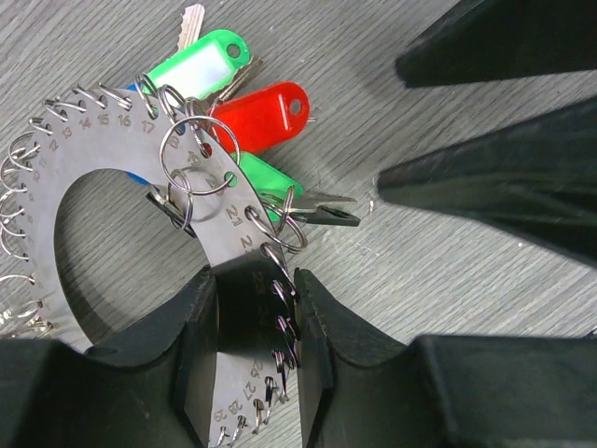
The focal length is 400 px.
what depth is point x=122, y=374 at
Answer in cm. About 4.4 cm from the camera.
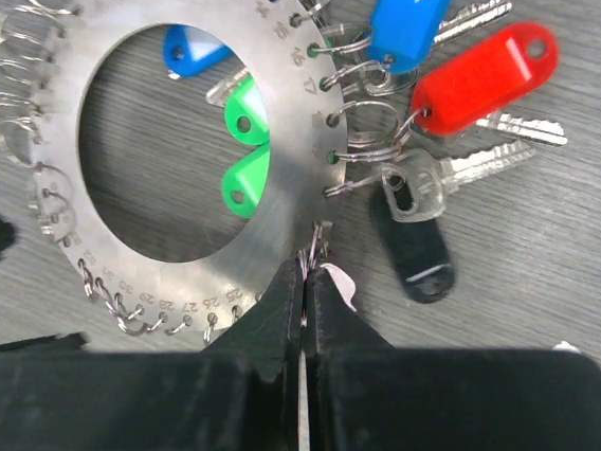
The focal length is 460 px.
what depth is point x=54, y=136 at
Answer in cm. About 18.9 cm from the camera.
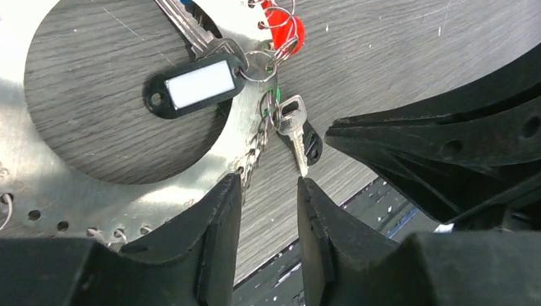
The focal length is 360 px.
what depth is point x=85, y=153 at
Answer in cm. About 14.7 cm from the camera.
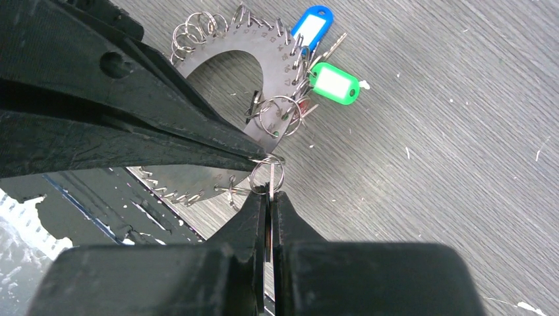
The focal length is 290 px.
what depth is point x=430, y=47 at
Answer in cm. About 21.3 cm from the camera.
